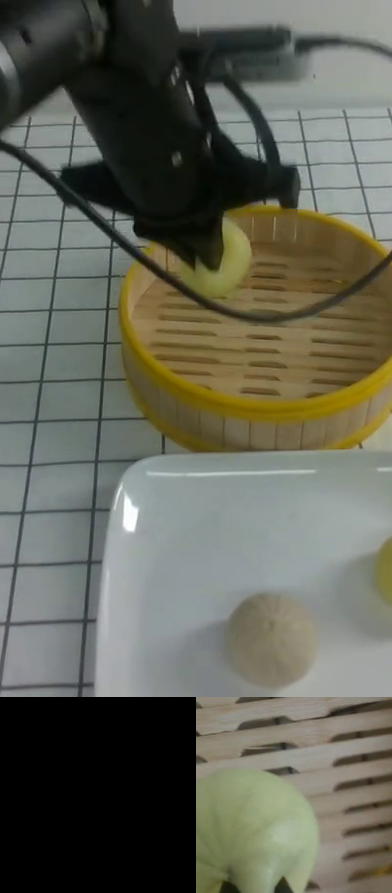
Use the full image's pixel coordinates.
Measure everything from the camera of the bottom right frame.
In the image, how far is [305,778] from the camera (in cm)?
22.9

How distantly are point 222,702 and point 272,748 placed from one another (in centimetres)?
3.5

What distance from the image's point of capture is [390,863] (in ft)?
0.81

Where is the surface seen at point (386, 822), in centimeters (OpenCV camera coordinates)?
(4.9, 1.4, 24.4)

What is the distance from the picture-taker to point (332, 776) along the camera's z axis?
234 mm

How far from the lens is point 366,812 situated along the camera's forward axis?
0.24 meters

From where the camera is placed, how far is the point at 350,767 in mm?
237

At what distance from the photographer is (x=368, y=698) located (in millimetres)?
237

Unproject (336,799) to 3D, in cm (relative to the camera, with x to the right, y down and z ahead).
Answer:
(2.2, 0.2, 23.5)

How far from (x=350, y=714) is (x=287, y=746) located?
3.7cm

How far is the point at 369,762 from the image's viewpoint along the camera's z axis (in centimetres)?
24.0

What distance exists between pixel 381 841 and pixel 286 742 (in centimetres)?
7.4

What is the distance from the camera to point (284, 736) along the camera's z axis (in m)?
0.23

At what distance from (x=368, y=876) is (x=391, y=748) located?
70 millimetres
